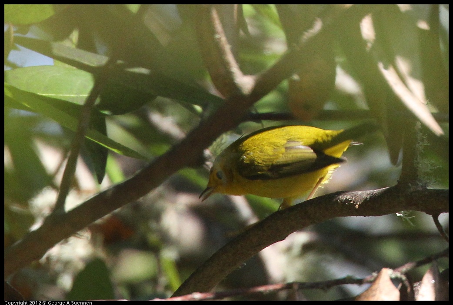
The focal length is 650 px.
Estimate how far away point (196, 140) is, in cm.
29.8
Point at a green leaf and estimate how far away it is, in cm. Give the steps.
Position in the image: (123, 78)
Edges: (14, 41), (219, 104)
Size in pixels = sqrt((219 - 14)^2 + (104 - 41)^2) = 214 px
True size: about 11.2 cm
Distance = focal length * true size / size in pixels = 650 * 11.2 / 214 = 34.0 cm
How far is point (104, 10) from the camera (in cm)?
36.4
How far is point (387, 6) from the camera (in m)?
0.291
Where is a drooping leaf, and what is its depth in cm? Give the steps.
Position in the image: (61, 116)
Edges: (4, 87), (146, 158)
Size in pixels = sqrt((146 - 4)^2 + (158 - 87)^2) = 159 px
True size: about 7.6 cm
Distance = focal length * true size / size in pixels = 650 * 7.6 / 159 = 31.1 cm
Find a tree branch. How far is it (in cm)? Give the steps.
Position in the image: (175, 154)
Edges: (4, 273), (377, 8)
Size in pixels = sqrt((377 - 4)^2 + (273 - 8)^2) = 458 px
True size: about 21.3 cm
Distance = focal length * true size / size in pixels = 650 * 21.3 / 458 = 30.2 cm
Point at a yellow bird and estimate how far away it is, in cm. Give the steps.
Position in the image: (281, 162)
Edges: (201, 193), (376, 127)
Size in pixels = sqrt((376 - 201)^2 + (193 - 127)^2) = 187 px
True size: about 11.7 cm
Distance = focal length * true size / size in pixels = 650 * 11.7 / 187 = 40.7 cm
